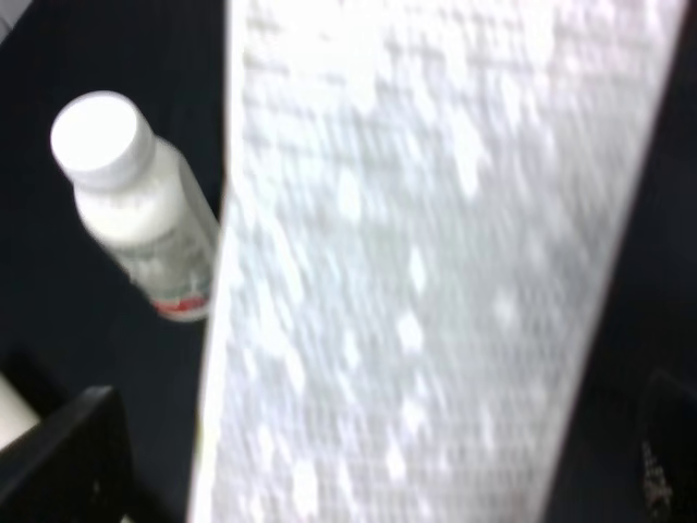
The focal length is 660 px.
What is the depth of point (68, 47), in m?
0.501
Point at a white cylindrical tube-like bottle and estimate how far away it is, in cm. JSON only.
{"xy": [142, 204], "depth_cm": 30.5}
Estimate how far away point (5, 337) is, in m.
0.399
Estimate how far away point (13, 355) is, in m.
0.393
